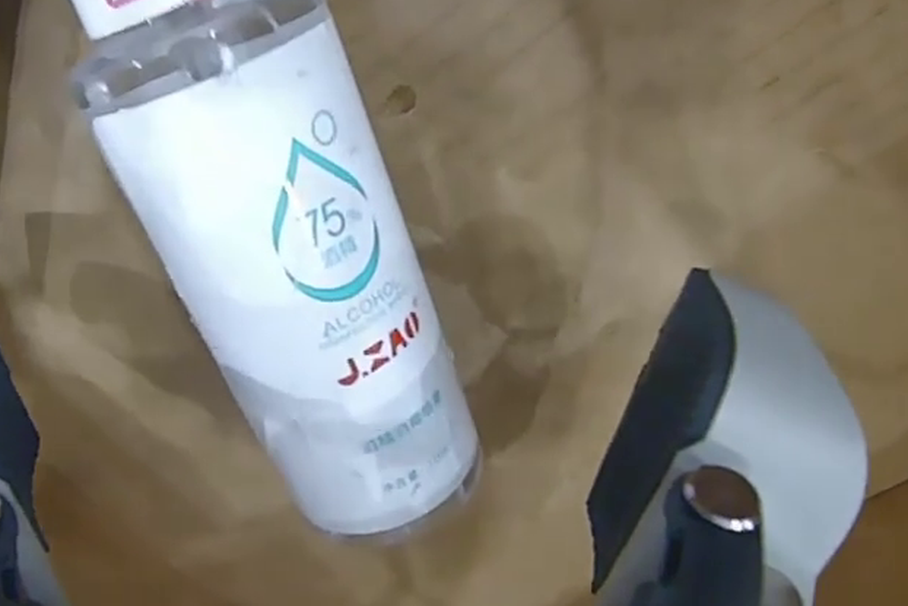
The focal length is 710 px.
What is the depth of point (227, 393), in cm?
16.0
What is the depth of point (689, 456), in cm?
8.1
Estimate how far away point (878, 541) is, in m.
0.170
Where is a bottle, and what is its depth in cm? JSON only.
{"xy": [215, 92], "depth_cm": 9.0}
